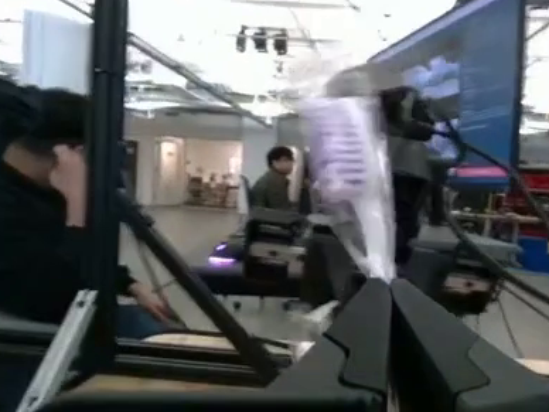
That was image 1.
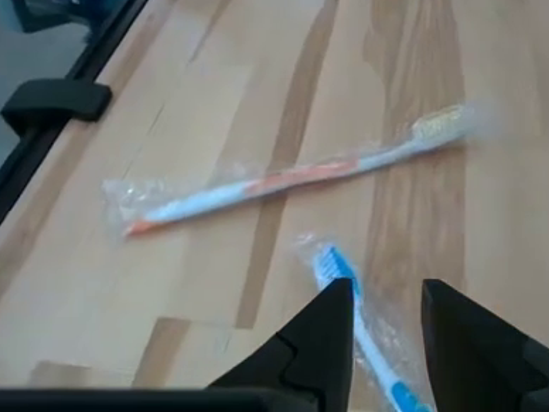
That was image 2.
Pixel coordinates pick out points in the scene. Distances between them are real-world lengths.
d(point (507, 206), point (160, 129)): 19.7 centimetres
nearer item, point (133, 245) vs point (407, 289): point (407, 289)
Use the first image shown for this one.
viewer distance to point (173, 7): 451.1 centimetres
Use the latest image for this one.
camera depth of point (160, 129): 28.0 centimetres
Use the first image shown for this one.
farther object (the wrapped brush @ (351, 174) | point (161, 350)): point (161, 350)
